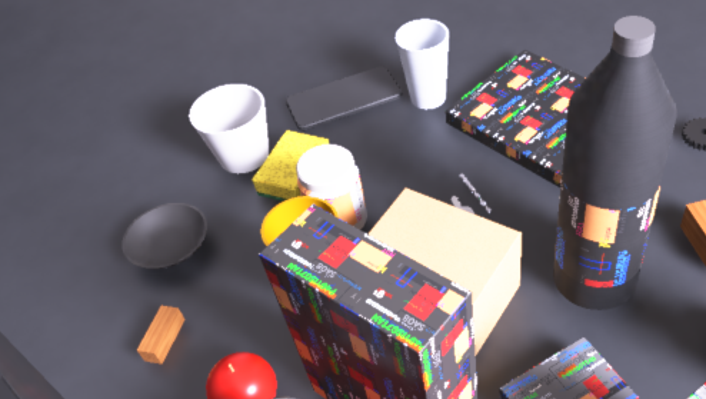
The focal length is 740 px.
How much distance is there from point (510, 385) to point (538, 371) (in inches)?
1.16

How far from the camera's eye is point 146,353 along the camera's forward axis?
2.524 feet

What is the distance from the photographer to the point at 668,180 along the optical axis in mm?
839

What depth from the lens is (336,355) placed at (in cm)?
60.8

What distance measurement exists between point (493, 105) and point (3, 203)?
63.4cm

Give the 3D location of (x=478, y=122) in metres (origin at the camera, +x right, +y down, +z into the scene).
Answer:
(0.157, -0.097, 0.924)

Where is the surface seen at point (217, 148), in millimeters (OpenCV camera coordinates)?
(-161, -62, 917)

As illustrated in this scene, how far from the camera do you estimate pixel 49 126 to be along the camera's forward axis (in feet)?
3.536

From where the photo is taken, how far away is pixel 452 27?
110.3 centimetres

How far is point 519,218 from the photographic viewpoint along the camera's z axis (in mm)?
836

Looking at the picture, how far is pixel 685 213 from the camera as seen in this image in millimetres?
773

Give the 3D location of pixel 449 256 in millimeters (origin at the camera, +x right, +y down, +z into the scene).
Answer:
(93, 55, 703)

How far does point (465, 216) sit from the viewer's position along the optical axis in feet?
2.408

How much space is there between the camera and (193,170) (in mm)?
972
